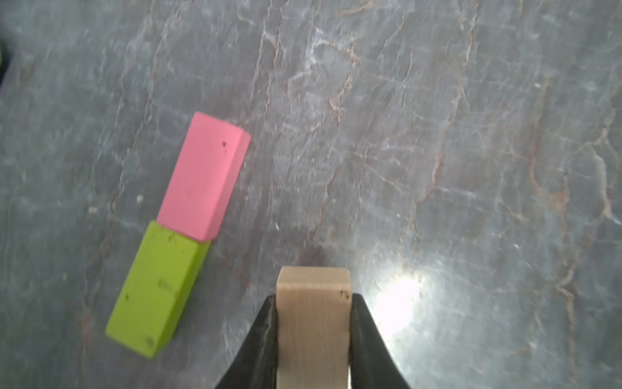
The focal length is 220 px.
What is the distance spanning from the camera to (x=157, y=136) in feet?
0.433

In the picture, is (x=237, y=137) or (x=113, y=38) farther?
(x=113, y=38)

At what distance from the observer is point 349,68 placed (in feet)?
0.428

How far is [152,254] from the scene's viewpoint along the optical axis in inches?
4.50

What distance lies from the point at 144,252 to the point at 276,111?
10.2 cm

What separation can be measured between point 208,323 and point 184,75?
14.0 cm

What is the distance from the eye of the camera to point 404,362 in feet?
0.404

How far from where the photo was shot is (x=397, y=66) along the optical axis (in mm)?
130

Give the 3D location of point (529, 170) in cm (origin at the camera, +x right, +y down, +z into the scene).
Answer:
(12.5, -1.0, 12.6)

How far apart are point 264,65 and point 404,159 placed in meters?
0.099

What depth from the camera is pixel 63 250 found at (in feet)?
0.430

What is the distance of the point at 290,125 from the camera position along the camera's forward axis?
5.10 inches

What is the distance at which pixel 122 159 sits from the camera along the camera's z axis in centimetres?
13.2

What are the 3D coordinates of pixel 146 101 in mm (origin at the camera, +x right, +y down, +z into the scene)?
(-103, -50, 133)

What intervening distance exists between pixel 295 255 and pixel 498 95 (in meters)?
0.148
